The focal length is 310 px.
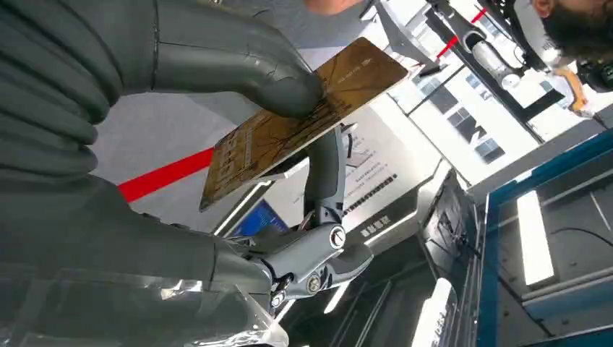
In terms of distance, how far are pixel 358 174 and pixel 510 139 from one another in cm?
234.3

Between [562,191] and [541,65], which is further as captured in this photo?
[562,191]

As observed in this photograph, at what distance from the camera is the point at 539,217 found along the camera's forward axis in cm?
275.9

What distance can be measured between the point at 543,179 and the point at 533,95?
6.240ft

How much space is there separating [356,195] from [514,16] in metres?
4.115

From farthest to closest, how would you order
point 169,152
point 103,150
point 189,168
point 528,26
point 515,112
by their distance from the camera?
point 515,112 > point 169,152 > point 103,150 > point 528,26 > point 189,168

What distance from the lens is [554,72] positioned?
1429mm

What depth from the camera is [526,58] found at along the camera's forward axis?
5.025ft

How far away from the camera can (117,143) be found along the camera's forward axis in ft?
6.812

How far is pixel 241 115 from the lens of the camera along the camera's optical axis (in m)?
1.066

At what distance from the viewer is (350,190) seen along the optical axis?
215.01 inches

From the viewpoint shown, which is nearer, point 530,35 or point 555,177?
point 530,35

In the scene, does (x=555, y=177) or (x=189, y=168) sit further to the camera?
(x=555, y=177)

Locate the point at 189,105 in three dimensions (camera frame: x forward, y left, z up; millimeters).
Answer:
(2341, 881, 524)

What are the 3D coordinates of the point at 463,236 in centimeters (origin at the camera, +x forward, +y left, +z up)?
(300.8, -150.6, -58.4)

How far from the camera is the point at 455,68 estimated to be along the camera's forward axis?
15.571 feet

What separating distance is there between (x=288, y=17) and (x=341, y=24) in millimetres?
1015

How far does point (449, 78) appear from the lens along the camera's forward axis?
4.823 metres

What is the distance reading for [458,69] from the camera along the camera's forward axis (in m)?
4.719

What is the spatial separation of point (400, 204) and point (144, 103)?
4184mm

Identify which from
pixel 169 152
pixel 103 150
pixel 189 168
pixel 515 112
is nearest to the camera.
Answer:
pixel 189 168

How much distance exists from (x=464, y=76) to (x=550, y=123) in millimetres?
1391
